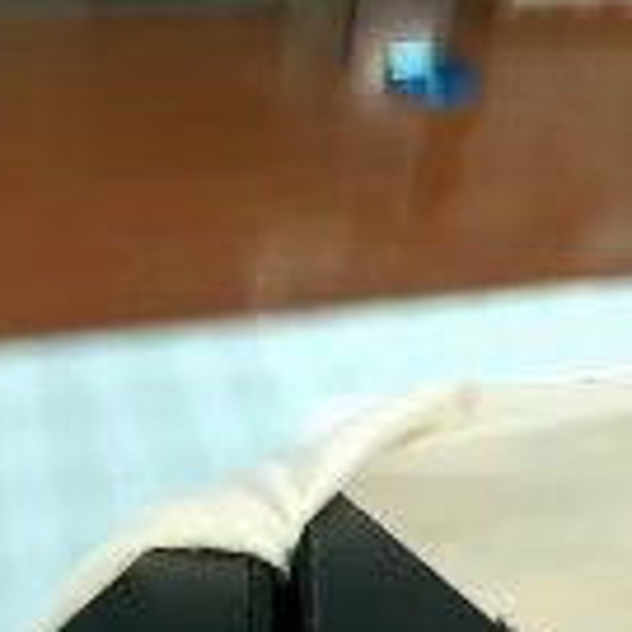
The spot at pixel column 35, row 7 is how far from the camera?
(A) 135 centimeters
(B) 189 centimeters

A

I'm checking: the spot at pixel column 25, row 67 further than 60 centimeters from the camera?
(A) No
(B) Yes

B

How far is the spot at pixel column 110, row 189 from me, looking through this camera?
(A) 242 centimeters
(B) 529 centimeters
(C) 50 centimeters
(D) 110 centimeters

D

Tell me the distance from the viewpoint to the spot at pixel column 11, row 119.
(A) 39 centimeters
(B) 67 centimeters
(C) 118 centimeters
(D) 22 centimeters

C

